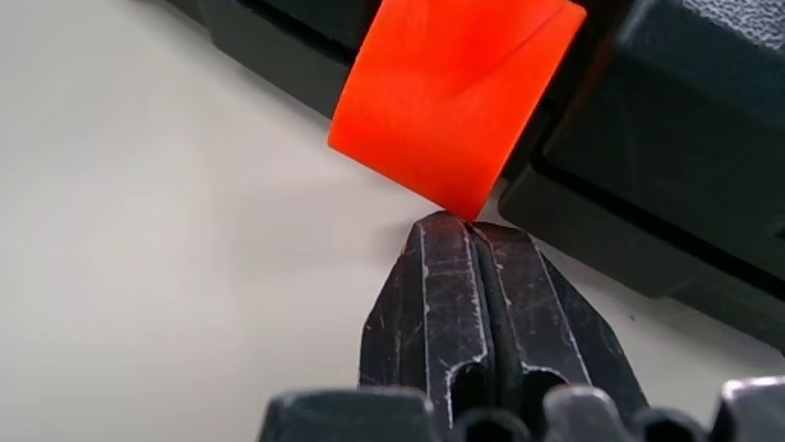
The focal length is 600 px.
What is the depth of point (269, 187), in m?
0.13
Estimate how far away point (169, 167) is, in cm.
12.8
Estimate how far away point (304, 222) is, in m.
0.13
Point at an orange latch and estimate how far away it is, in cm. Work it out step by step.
Position in the image: (454, 67)
Edges: (368, 29), (530, 116)
Apparent span = sqrt((530 - 368)^2 + (116 - 29)^2) = 184 px
Physical span: about 2.5 cm
Distance = focal length * physical span / apparent span = 600 * 2.5 / 184 = 8.2 cm
